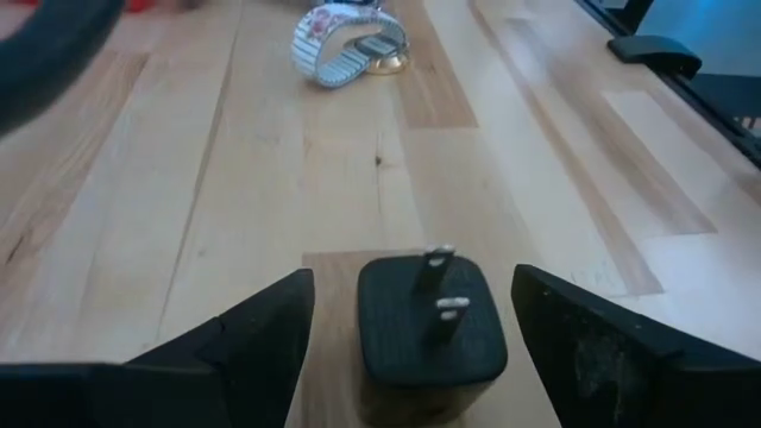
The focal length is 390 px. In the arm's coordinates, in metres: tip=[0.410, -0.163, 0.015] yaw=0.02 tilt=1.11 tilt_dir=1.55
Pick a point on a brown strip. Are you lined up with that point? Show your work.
Brown strip: at (434, 100)
Spot straight below the gripper: (418, 285)
Offset right in the picture ≈ 0.020 m
Offset up in the picture ≈ 0.133 m
Picture right, in the arm's axes = (cos(yaw), sin(yaw)) = (cos(0.02), sin(0.02)) = (1.000, 0.020)
Picture up, in the arm's axes = (-sin(yaw), cos(yaw)) = (-0.020, 1.000)
Move = offset right × picture right + offset up × picture up = 0.020 × (1.000, 0.020) + 0.133 × (-0.020, 1.000) = (0.017, 0.133) m
New position = tip + move = (0.410, -0.163) + (0.017, 0.133) = (0.427, -0.030) m
Length of the move = √(0.017² + 0.133²) = 0.134 m
Lined up (within 0.02 m)? 0.134 ≥ 0.02, so no
